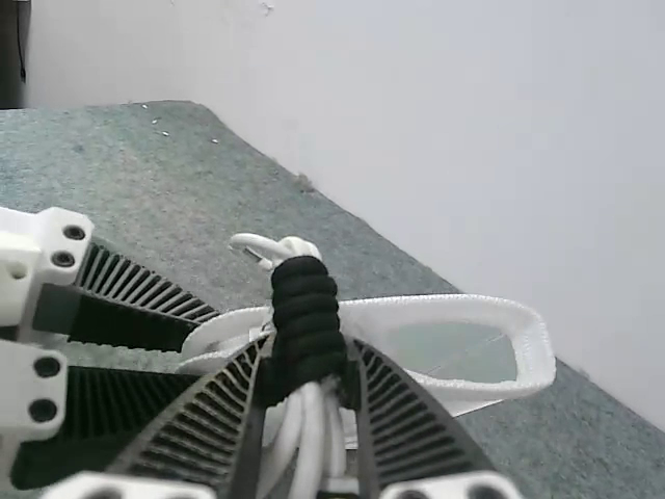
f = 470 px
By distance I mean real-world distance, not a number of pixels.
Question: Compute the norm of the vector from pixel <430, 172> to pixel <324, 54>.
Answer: 19.3cm

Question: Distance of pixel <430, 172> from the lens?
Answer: 51.5cm

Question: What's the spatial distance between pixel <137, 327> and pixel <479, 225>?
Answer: 41.0cm

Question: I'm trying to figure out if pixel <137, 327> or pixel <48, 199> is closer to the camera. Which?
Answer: pixel <137, 327>

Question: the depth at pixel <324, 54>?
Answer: 55.9cm

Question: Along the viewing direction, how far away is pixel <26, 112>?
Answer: 56.8cm

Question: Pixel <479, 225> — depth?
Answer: 49.6cm

